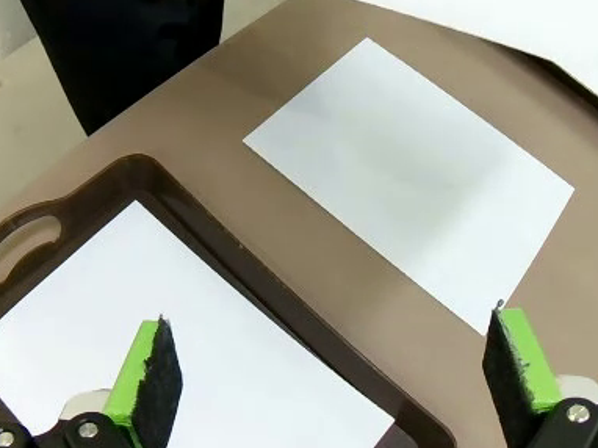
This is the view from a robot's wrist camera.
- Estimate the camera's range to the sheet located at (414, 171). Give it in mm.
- Roughly 564 mm.
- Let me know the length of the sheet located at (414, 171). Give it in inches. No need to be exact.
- Roughly 12 in.
